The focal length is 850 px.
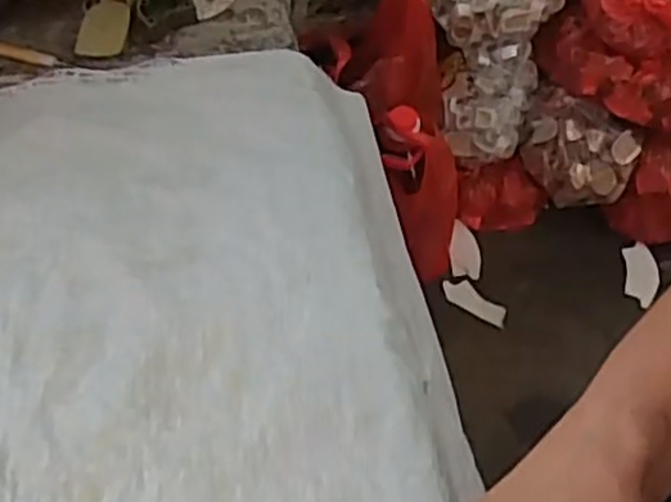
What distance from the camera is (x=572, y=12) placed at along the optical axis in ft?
4.300

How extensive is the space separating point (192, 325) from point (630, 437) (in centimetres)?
35.1

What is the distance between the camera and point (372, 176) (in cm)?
69.3

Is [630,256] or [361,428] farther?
[630,256]

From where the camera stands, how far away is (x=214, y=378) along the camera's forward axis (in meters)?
0.564

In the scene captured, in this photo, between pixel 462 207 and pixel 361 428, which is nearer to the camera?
pixel 361 428

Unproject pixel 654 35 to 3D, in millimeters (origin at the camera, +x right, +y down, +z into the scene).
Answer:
(497, -332, 1242)

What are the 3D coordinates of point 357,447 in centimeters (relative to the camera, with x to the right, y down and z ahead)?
(1.6, 11.4, 53.3)

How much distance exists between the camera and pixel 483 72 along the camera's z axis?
4.371ft

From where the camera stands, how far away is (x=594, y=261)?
1.438 metres

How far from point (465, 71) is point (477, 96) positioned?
0.046 m

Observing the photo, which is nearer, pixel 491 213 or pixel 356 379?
pixel 356 379

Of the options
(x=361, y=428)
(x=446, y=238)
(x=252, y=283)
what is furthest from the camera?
(x=446, y=238)

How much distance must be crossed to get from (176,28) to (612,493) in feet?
1.879

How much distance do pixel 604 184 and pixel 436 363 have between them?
0.855m

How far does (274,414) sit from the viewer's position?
1.791 ft

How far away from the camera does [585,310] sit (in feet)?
4.591

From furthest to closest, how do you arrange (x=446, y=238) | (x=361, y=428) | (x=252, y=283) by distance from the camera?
(x=446, y=238)
(x=252, y=283)
(x=361, y=428)

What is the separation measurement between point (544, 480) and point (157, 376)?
1.087ft

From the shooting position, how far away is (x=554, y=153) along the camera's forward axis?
1.376 meters

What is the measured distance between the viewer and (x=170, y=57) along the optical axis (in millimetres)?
715

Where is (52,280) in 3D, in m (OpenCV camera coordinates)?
(-0.191, 0.017, 0.608)

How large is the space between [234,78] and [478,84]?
0.735 m
